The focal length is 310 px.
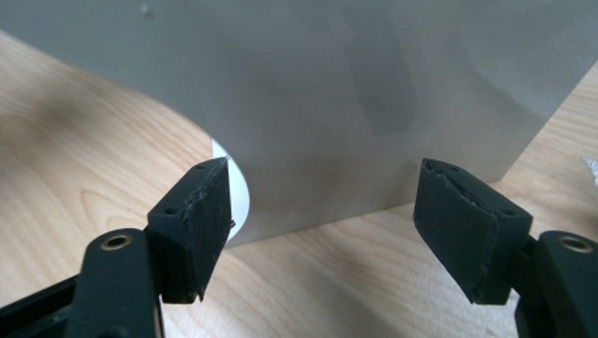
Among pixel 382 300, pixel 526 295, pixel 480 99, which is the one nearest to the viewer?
pixel 526 295

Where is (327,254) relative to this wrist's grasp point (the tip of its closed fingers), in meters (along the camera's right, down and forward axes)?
(0.004, 0.032, 0.025)

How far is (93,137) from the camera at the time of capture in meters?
0.20

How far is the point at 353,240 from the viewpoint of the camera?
13.9 cm

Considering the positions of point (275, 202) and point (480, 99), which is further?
point (275, 202)

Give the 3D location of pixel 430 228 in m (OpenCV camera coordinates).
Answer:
(0.039, 0.018, 0.089)

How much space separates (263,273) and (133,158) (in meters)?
0.11

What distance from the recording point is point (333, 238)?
0.461 feet

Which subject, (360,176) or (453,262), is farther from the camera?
(360,176)

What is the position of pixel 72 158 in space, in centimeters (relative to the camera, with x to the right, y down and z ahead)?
(-14.5, -0.7, 19.6)

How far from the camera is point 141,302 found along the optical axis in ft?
0.16

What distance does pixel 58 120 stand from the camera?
0.22 m

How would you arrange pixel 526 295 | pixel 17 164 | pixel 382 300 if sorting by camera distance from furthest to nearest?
1. pixel 17 164
2. pixel 382 300
3. pixel 526 295

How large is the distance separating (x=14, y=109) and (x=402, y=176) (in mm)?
290

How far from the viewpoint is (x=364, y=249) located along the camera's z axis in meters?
0.14

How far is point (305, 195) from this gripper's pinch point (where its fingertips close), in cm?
1.7

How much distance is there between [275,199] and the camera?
12.6cm

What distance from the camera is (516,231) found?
0.07 m

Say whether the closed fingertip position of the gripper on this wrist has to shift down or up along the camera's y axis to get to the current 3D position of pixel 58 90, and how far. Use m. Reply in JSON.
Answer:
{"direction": "up", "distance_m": 0.068}

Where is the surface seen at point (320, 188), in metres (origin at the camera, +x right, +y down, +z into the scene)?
(0.009, 0.008, 0.125)

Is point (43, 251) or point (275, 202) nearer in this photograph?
point (275, 202)

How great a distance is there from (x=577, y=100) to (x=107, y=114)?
0.29 metres

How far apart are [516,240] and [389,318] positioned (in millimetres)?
70

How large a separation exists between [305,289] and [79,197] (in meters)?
0.14

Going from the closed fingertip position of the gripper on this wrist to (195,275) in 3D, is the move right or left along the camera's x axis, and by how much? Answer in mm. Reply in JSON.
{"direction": "left", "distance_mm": 33}

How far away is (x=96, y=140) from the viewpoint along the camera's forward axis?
202 millimetres

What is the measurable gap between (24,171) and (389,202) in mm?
225
